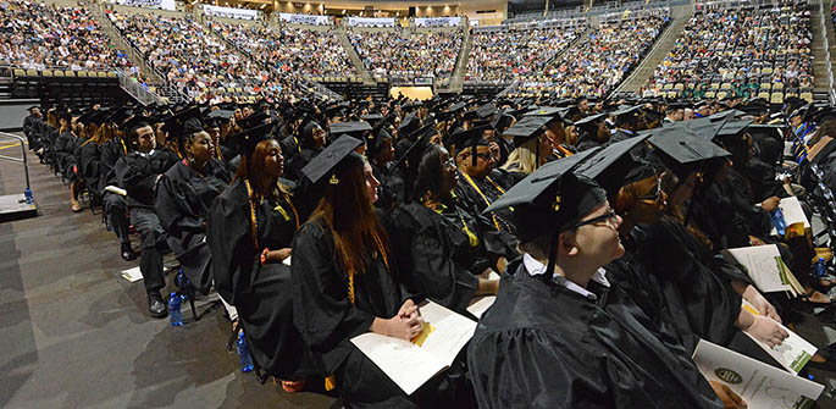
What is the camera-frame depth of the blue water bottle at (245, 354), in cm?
324.2
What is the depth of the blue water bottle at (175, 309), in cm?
388.3
